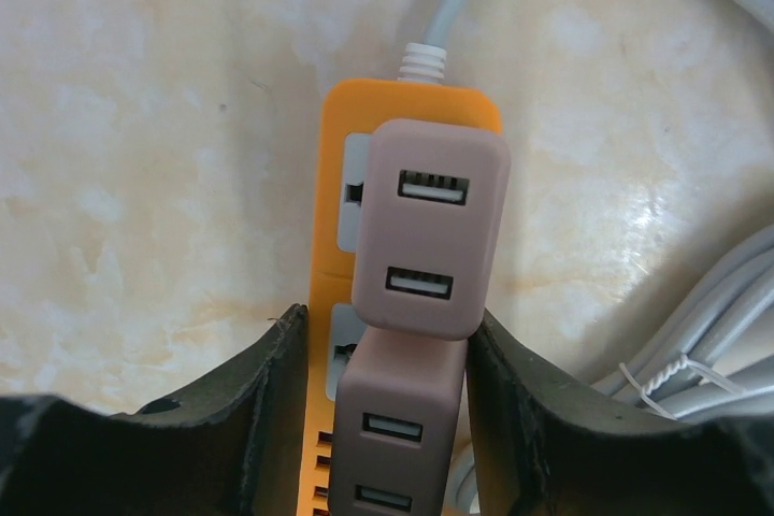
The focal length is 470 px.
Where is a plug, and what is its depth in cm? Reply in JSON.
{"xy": [438, 163], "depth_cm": 8.8}
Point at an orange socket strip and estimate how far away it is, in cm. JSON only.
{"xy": [368, 101], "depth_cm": 11.8}
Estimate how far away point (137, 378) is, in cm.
18.7
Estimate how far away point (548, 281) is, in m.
0.165
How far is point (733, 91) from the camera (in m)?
0.146
